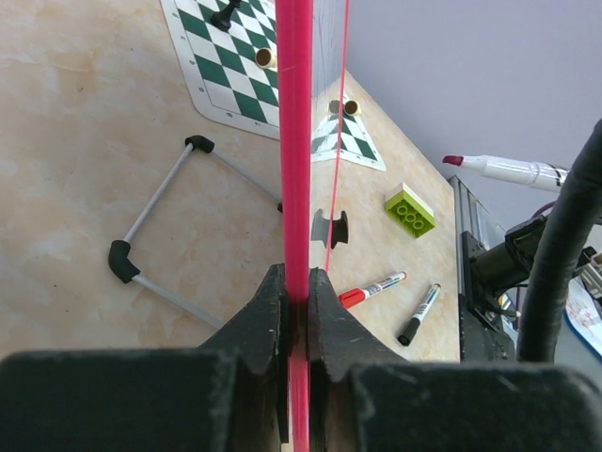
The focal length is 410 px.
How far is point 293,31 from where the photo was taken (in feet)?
0.24

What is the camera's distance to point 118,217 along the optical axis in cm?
25.0

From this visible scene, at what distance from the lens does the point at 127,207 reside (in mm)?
259

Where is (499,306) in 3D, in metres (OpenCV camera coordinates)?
(0.285, 0.116, 0.585)

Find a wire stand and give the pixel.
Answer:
(120, 262)

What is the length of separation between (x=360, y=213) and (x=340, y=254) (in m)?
0.10

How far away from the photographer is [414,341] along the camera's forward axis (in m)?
0.41

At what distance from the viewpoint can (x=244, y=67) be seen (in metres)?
0.48

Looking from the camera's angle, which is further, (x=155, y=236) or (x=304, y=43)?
(x=155, y=236)

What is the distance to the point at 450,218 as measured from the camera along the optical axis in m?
0.69

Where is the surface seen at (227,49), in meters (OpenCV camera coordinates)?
(-0.086, -0.206, 0.473)

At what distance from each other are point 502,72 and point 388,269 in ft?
1.70

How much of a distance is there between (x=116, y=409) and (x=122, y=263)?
0.22 meters

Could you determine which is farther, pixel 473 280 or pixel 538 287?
pixel 473 280

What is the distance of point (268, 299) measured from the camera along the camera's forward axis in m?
0.11

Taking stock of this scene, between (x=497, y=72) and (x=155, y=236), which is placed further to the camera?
(x=497, y=72)

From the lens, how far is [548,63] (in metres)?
0.71

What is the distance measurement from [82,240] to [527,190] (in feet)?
2.83
